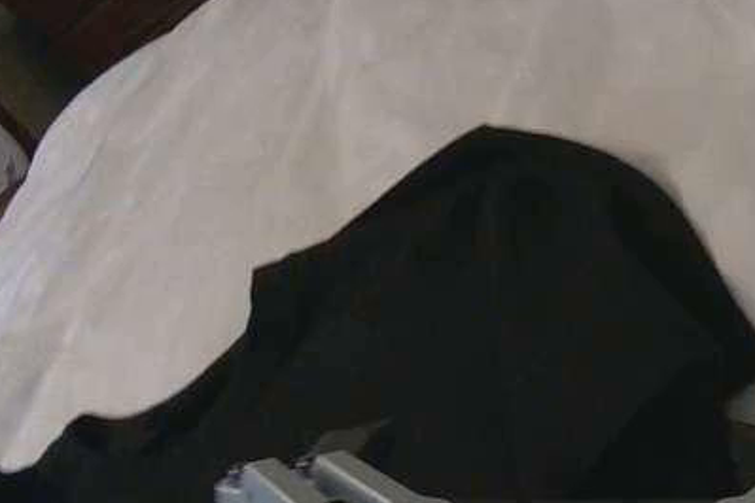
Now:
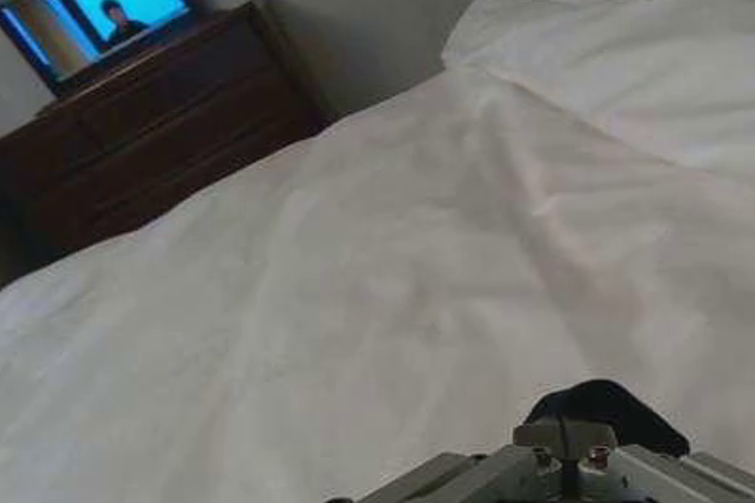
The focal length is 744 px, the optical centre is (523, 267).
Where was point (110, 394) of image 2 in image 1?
[212, 130]
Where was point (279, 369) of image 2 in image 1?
[373, 62]
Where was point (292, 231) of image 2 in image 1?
out of view
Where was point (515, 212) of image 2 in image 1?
out of view
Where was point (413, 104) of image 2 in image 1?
out of view
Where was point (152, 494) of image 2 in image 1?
[281, 178]
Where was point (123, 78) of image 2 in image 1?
out of view
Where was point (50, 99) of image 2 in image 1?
out of view
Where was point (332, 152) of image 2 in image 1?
out of view
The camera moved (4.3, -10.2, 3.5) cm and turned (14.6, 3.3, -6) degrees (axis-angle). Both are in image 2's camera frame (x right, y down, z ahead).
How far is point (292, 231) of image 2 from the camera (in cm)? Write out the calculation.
Match in image 1: out of view, so can't triangulate
Depth: about 83.4 cm
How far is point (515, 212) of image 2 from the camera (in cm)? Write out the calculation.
Match in image 1: out of view, so can't triangulate
Depth: about 63.2 cm
